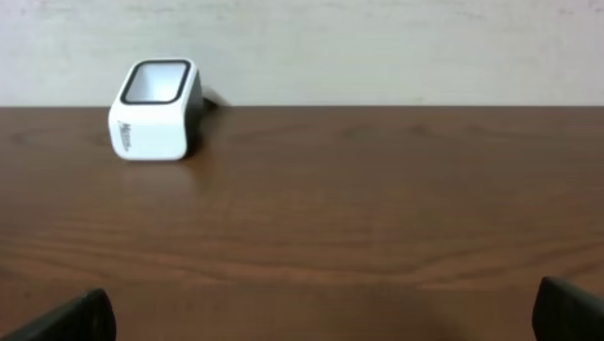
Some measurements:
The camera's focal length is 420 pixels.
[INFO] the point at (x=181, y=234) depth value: 37.5 centimetres
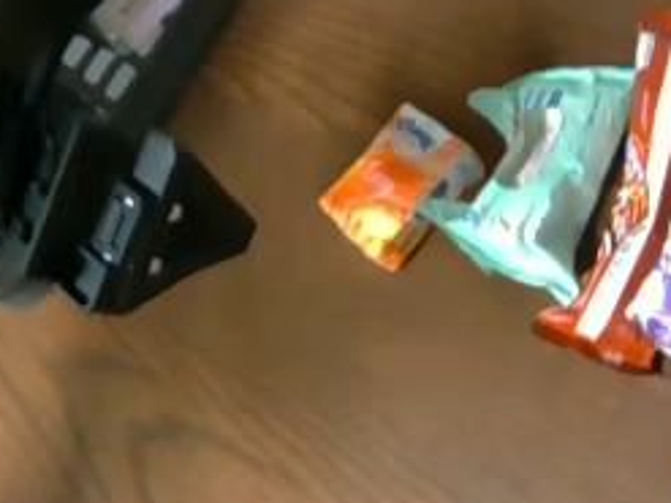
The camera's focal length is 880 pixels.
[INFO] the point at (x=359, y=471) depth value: 43.2 centimetres
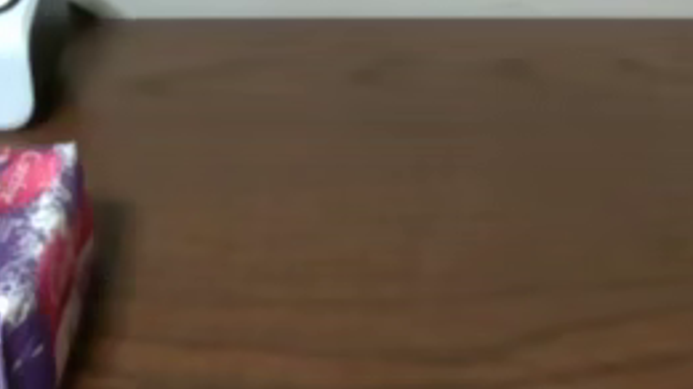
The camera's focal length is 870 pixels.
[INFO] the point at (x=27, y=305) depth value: 27.8 centimetres
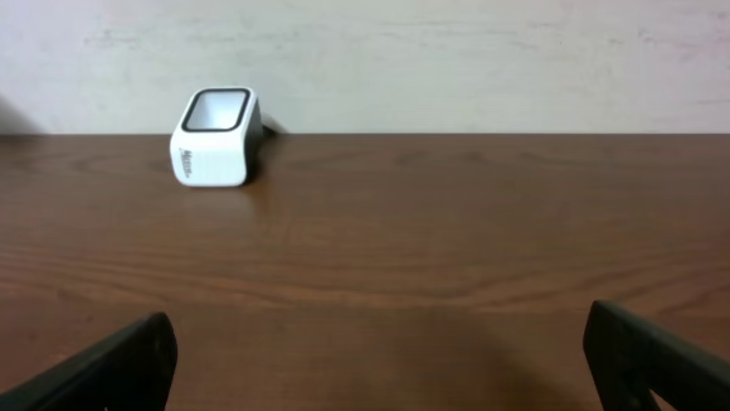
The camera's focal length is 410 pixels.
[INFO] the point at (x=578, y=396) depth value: 24.9 centimetres
